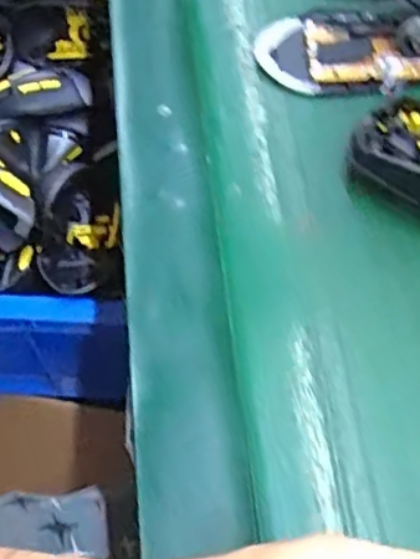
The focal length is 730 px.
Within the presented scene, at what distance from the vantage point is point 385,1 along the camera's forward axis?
482mm

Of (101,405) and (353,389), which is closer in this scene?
(353,389)

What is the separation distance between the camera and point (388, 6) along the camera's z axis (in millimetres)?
483

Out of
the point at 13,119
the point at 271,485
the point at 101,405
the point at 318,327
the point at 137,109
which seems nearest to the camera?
the point at 271,485

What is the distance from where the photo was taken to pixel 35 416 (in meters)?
0.712

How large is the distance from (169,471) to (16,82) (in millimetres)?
413

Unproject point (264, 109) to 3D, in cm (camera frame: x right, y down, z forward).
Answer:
(3.3, -10.3, 43.9)

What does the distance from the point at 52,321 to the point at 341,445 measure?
0.283 metres

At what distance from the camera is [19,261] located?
1.919 ft

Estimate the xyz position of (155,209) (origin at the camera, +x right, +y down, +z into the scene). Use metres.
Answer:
(-0.030, -0.039, 0.398)

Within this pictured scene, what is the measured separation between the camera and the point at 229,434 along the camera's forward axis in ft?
1.115

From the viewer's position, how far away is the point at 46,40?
0.716 metres

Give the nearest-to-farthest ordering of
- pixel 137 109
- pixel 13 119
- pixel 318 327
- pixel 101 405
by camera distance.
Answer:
pixel 318 327 → pixel 137 109 → pixel 13 119 → pixel 101 405

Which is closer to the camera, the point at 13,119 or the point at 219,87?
the point at 219,87

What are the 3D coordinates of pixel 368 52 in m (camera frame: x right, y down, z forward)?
(0.097, -0.139, 0.442)

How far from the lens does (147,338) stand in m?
0.358

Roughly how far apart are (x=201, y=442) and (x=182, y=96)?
210mm

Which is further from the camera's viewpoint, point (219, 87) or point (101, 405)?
point (101, 405)

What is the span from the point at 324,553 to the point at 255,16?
34.5 centimetres

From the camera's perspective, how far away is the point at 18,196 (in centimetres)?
56.4

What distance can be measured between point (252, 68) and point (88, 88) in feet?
0.788

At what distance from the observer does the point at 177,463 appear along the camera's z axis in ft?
1.090

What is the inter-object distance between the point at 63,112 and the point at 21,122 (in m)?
0.038
